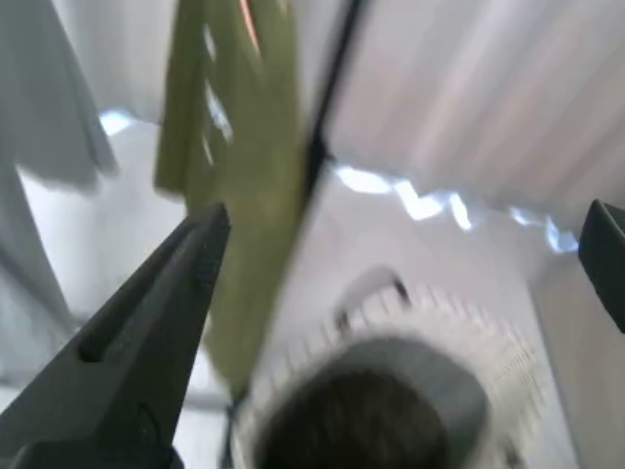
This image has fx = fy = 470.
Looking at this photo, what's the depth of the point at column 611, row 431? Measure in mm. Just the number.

1079

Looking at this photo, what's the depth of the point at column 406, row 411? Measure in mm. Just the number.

1049

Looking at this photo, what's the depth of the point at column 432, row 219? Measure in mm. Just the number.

1569

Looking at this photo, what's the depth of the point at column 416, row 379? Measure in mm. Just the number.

1005

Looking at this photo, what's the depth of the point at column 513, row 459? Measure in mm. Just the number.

648

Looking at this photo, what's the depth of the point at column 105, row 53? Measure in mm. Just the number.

1284

